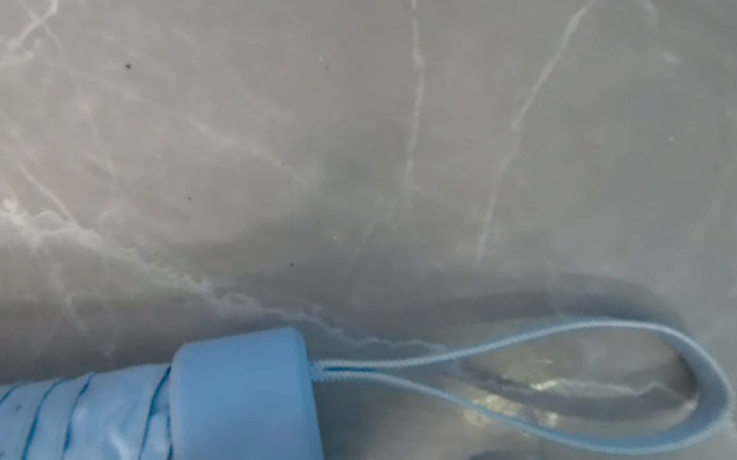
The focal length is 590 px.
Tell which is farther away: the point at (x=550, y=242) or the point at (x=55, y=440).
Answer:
the point at (x=550, y=242)
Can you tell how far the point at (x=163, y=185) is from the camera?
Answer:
around 4.6 inches
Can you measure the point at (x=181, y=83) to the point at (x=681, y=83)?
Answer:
around 3.8 inches
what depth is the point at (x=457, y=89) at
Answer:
around 4.7 inches
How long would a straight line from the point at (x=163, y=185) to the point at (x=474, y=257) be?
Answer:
around 2.5 inches
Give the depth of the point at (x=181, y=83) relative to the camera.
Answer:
around 4.6 inches
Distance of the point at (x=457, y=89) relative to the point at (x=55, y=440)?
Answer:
around 3.7 inches
